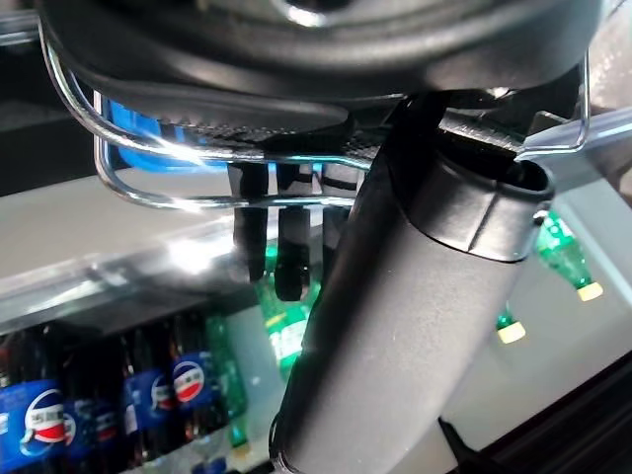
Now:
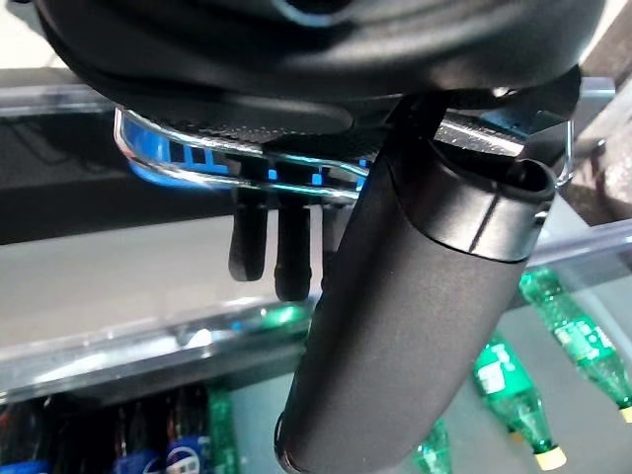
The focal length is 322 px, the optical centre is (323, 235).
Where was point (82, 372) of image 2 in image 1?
[74, 300]
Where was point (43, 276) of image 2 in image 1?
[20, 227]
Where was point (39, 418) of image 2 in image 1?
[41, 345]
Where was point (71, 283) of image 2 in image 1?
[50, 232]
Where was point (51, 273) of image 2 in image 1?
[27, 223]
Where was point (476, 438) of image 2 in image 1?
hidden
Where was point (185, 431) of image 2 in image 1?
[186, 350]
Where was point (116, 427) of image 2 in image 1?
[122, 353]
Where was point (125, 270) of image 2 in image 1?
[103, 214]
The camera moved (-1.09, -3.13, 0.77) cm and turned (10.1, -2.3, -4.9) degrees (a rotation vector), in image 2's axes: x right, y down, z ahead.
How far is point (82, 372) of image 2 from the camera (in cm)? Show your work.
Match in image 1: (74, 300)
Lens distortion: small
Corrected for the turn = (74, 300) rotated by (-10.1, 2.3, 4.9) degrees = (76, 337)
Disparity in y = 337 - 372 = -35 px
Pixels from centre = 337 - 235 = 102 px
Depth = (focal length * move down - pixels from centre * move ahead) / disparity = (322 * (-3.13) - 102 * 0.77) / (-35) = (-1007.86 - 78.54) / (-35) = -1086.4 / (-35) = 31.0 cm
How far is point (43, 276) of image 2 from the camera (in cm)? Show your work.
Match in image 1: (20, 227)
Lens distortion: small
Corrected for the turn = (20, 227) rotated by (-10.1, 2.3, 4.9) degrees = (42, 259)
Disparity in y = 259 - 276 = -17 px
Pixels from centre = 259 - 235 = 24 px
Depth = (focal length * move down - pixels from centre * move ahead) / disparity = (322 * (-3.13) - 24 * 0.77) / (-17) = (-1007.86 - 18.48) / (-17) = -1026.34 / (-17) = 60.4 cm
